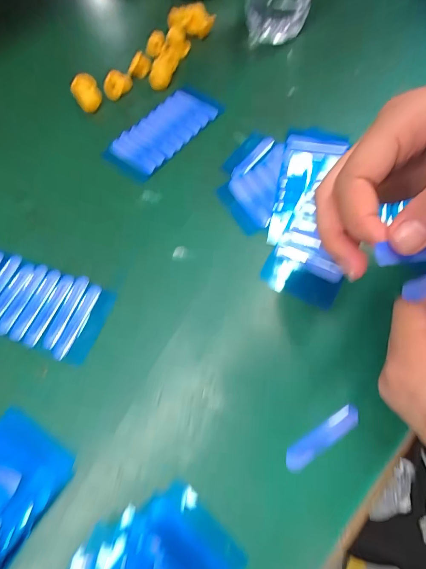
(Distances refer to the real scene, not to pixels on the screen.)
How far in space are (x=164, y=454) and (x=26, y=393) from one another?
97 mm

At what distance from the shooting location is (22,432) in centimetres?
19.8

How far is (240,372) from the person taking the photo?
22.5cm

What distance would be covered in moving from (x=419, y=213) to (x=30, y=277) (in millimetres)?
250

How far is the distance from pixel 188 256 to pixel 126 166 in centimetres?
10.5

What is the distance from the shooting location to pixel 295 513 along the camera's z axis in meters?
0.190

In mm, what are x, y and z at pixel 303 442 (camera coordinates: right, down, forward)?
(54, 94, 196)

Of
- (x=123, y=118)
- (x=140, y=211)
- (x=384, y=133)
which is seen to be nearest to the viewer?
(x=384, y=133)

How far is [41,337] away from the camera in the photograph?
0.227 meters

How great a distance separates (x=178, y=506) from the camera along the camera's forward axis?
0.608 feet

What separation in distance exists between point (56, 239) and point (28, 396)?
0.116m

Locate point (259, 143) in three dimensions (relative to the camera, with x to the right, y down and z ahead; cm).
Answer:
(4.2, -12.6, 29.1)

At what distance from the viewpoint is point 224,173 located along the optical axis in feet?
0.927

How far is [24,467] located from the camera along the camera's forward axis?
0.186 m

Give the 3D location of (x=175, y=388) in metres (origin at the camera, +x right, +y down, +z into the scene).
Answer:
(-0.025, 0.071, 0.221)

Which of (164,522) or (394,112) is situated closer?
(394,112)

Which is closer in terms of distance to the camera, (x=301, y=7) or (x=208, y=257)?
(x=208, y=257)

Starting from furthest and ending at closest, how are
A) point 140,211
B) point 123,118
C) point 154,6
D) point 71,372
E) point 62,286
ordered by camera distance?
1. point 154,6
2. point 123,118
3. point 140,211
4. point 62,286
5. point 71,372

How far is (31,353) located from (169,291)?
4.01 inches

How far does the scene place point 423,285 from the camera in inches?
6.69

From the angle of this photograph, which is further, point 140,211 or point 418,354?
point 140,211

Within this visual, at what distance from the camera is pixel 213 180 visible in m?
0.279
